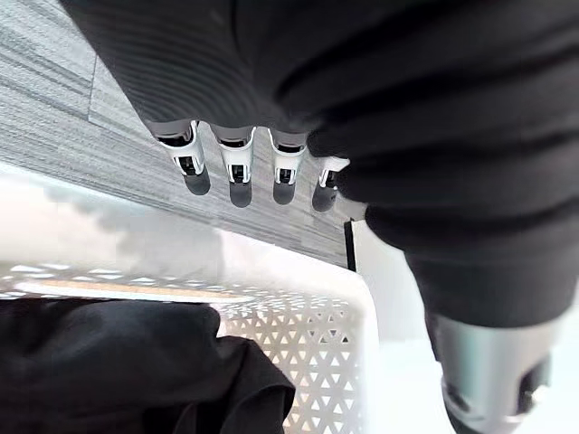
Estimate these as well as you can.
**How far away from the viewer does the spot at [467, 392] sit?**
8.9 centimeters

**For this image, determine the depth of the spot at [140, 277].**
8.8 centimeters

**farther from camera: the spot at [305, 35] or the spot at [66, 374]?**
The spot at [66, 374]

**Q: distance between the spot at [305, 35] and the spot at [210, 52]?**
2.4 centimeters

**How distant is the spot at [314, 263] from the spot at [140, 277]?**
9.2 centimeters

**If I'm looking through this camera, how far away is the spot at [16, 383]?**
9.4 centimeters

